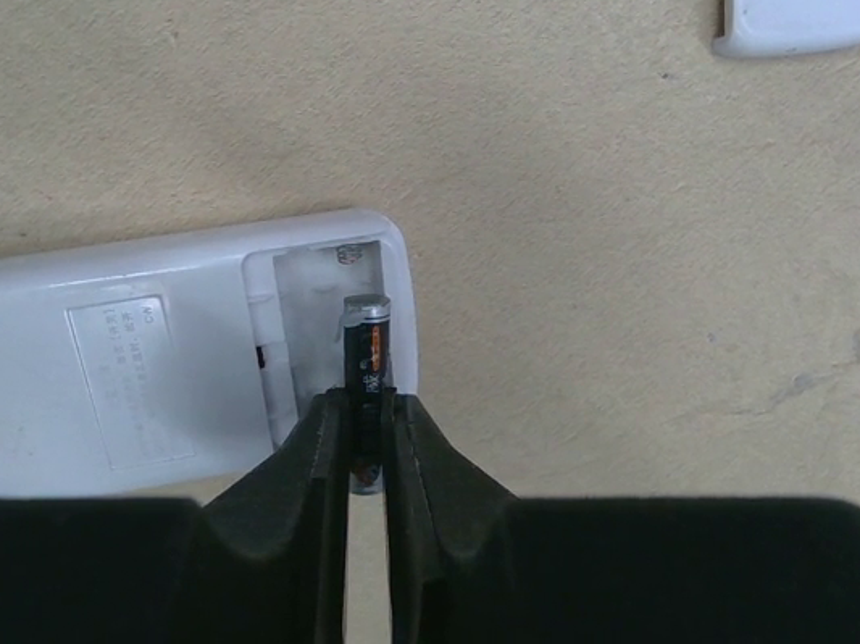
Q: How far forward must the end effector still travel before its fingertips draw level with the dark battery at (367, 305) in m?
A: Looks like 0.007 metres.
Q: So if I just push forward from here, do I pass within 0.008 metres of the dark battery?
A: no
